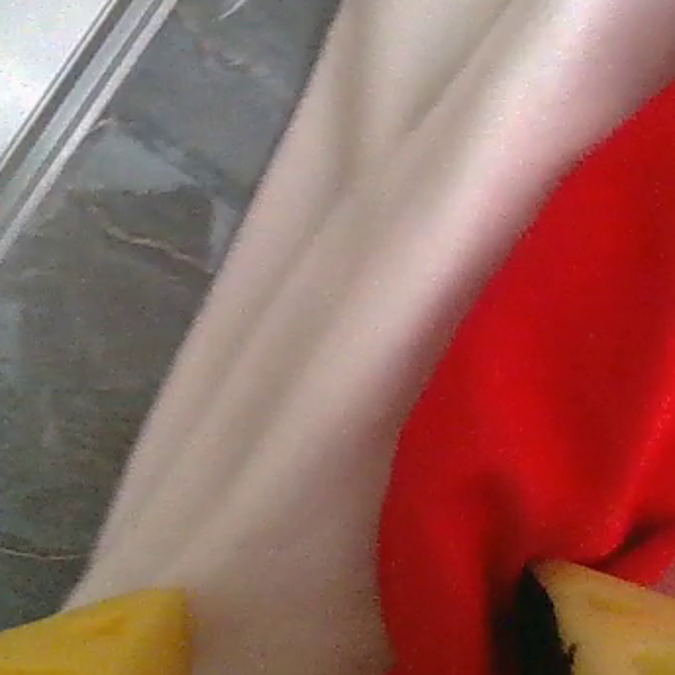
For the fingers to point right at the white cloth at pixel column 267, row 473, the wrist-cam view says move up.
The left/right gap between the gripper fingers and the white cloth at pixel column 267, row 473 measures 0.01 m to the left.
